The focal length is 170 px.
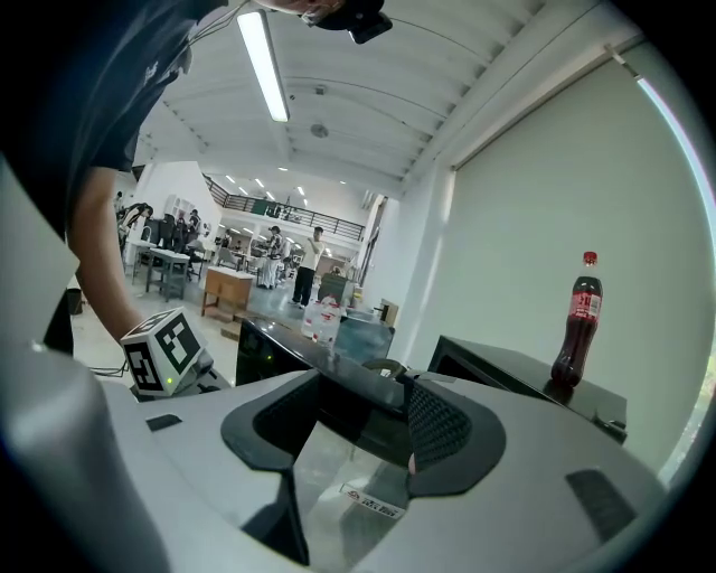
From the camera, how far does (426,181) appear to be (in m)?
1.59

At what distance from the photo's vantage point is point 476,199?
1040mm

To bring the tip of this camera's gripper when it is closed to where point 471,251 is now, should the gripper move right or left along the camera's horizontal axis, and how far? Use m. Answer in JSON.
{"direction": "right", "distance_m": 0.784}

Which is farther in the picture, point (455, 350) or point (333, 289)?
point (333, 289)

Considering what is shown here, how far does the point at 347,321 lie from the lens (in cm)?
137.4

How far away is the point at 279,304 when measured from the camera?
267.6cm

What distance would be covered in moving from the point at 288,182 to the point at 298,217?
88.1 centimetres

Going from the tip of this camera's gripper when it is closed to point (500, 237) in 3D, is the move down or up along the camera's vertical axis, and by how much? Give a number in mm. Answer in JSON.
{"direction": "up", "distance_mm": 352}

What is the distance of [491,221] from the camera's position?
86.4 centimetres

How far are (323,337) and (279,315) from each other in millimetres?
869

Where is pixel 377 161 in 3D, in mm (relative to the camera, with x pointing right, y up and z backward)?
(279, 1852, -2094)

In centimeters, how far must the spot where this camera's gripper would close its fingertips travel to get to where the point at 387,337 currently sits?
141.2

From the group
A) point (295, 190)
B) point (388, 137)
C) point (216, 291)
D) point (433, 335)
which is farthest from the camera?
point (295, 190)

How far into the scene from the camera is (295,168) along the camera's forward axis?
2201 mm

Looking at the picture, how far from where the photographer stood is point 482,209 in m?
0.95

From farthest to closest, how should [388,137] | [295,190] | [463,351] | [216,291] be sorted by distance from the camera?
[295,190] > [216,291] > [388,137] > [463,351]

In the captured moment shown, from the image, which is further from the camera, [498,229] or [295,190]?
[295,190]

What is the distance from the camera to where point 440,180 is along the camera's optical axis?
4.592ft

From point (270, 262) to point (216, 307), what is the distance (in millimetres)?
1425

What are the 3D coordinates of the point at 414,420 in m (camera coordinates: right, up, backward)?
(0.030, -0.070, -0.074)

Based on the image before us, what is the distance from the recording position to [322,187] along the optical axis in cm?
362.4

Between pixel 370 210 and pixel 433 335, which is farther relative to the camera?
pixel 370 210

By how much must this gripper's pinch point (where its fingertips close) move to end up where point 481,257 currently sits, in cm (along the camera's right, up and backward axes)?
(78.1, 25.2, -80.7)

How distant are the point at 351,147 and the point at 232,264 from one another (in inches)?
109.50

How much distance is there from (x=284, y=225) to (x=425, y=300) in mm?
3448

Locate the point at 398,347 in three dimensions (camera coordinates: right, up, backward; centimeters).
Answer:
(36.5, -52.2, -145.2)

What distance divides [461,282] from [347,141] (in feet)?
7.26
